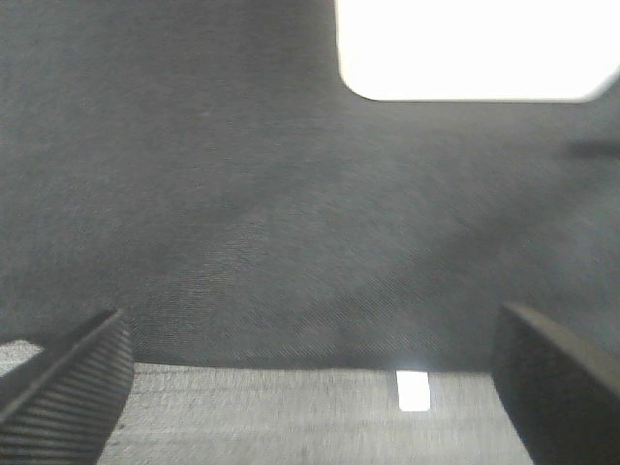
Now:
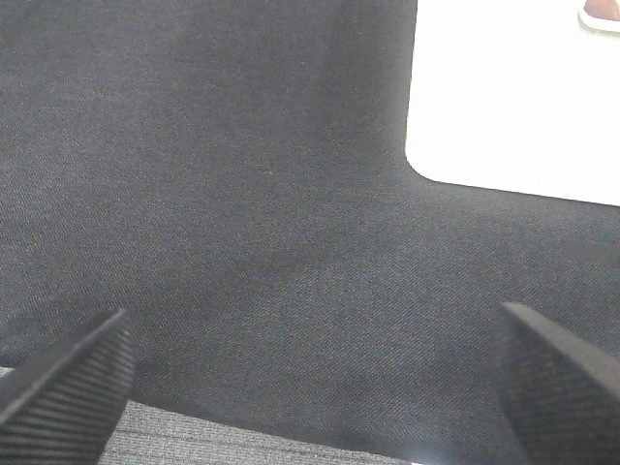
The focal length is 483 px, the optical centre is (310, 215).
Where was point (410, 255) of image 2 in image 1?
[356, 179]
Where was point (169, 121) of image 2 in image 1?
[90, 71]
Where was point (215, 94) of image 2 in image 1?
[135, 34]
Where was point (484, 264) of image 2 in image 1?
[429, 178]
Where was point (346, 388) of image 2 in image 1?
[308, 316]
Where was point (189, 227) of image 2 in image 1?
[131, 182]
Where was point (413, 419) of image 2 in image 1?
[373, 333]
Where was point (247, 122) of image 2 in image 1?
[174, 61]
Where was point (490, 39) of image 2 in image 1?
out of view
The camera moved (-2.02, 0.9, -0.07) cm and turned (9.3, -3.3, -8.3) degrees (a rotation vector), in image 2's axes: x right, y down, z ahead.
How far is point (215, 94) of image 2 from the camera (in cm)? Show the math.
In image 1: (135, 34)
Lens distortion: small
Corrected for the turn = (135, 34) rotated by (-9.3, 3.3, 8.3) degrees = (194, 102)
Parallax in x = 194 - 215 = -21 px
Pixels from centre = 194 - 310 = -116 px
Depth = (focal length * move right - pixels from centre * move ahead) / parallax = (483 * (-2.02) - (-116) * (-0.07)) / (-21) = (-975.66 - 8.12) / (-21) = -983.78 / (-21) = 46.8 cm
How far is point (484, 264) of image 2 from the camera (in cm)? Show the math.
In image 1: (429, 178)
Lens distortion: small
Corrected for the turn = (429, 178) rotated by (-9.3, 3.3, 8.3) degrees = (458, 276)
Parallax in x = 458 - 484 = -26 px
Pixels from centre = 458 - 310 = 148 px
Depth = (focal length * move right - pixels from centre * move ahead) / parallax = (483 * (-2.02) - 148 * (-0.07)) / (-26) = (-975.66 - (-10.36)) / (-26) = -965.3 / (-26) = 37.1 cm
